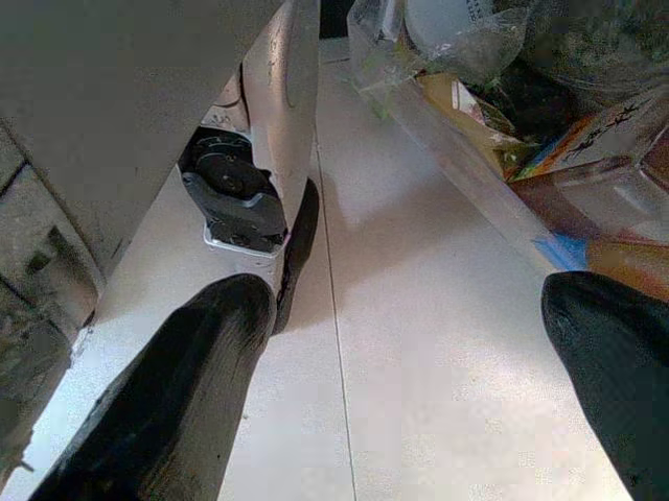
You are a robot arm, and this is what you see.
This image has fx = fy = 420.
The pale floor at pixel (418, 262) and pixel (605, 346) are 46.8 centimeters apart.
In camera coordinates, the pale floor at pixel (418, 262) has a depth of 54.1 centimeters.
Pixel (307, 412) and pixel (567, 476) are 32.6 centimeters apart.
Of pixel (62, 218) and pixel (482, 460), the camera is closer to pixel (62, 218).
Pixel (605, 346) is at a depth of 7.6 centimeters.
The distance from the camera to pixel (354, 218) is 55.9 centimeters.
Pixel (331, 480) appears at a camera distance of 53.9 centimeters.
